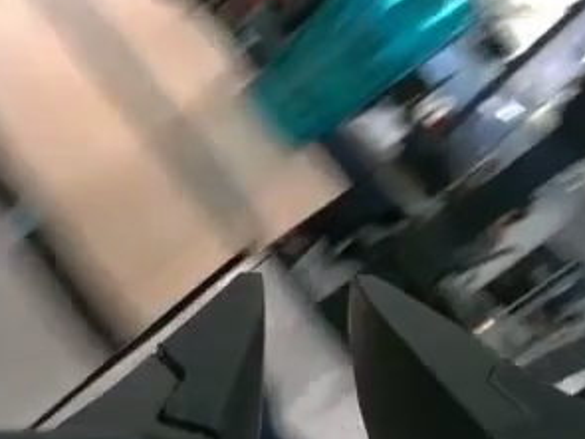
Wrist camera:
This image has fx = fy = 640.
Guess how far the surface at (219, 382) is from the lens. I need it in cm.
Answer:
6.8
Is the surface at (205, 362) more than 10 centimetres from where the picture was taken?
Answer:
Nope
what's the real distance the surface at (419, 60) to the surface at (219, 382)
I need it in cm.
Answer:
42.2
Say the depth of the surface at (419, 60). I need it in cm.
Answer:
45.8
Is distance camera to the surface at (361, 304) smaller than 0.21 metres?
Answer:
Yep
